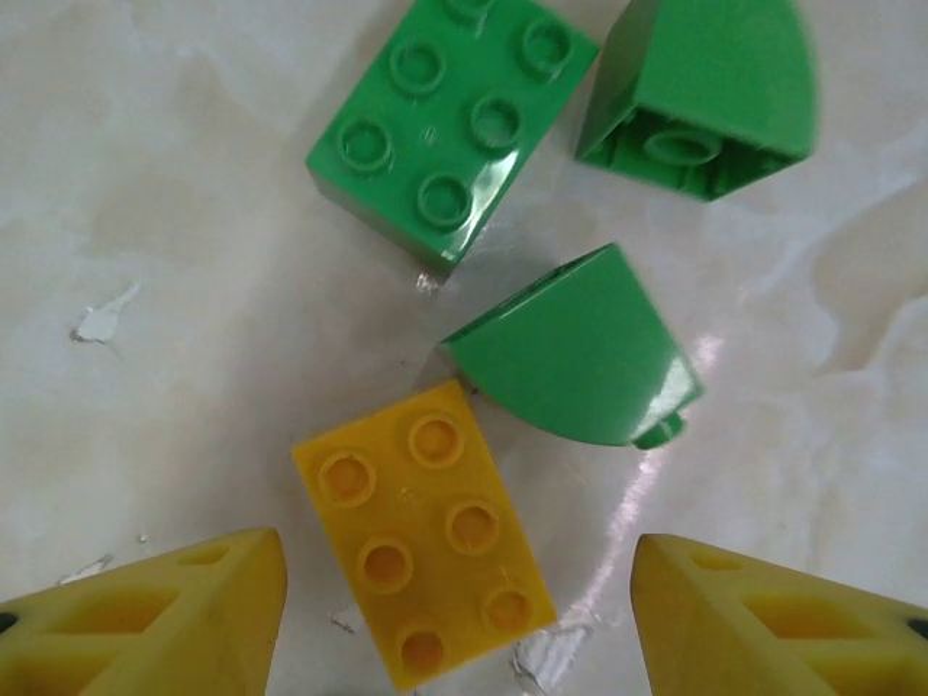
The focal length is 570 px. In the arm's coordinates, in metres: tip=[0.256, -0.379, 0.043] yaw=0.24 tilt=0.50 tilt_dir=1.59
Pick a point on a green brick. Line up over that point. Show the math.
Green brick: pixel (450, 123)
Spot straight below the gripper: (456, 552)
Offset right in the image ~ -0.002 m
Offset up in the image ~ 0.073 m
Image right, in the arm's axes = (cos(yaw), sin(yaw)) = (cos(0.24), sin(0.24)) = (0.971, 0.238)
Image up, in the arm's axes = (-sin(yaw), cos(yaw)) = (-0.238, 0.971)
Move = offset right * image right + offset up * image up = -0.002 * (0.971, 0.238) + 0.073 * (-0.238, 0.971) = (-0.019, 0.070) m
Goal = tip + move = (0.256, -0.379) + (-0.019, 0.070) = (0.237, -0.309) m
Distance to move = sqrt((-0.019)**2 + 0.070**2) = 0.073 m
Lined up before the move (within 0.02 m)? 0.073 >= 0.02, so no
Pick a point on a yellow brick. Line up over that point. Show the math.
Yellow brick: pixel (424, 548)
Spot straight below the gripper: (456, 552)
Offset right in the image ~ -0.005 m
Offset up in the image ~ 0.000 m
Image right, in the arm's axes = (cos(yaw), sin(yaw)) = (cos(0.24), sin(0.24)) = (0.971, 0.238)
Image up, in the arm's axes = (-sin(yaw), cos(yaw)) = (-0.238, 0.971)
Move = offset right * image right + offset up * image up = -0.005 * (0.971, 0.238) + 0.000 * (-0.238, 0.971) = (-0.005, -0.001) m
Goal = tip + move = (0.256, -0.379) + (-0.005, -0.001) = (0.251, -0.380) m
Distance to move = sqrt((-0.005)**2 + (-0.001)**2) = 0.005 m
Lined up before the move (within 0.02 m)? 0.005 < 0.02, so yes
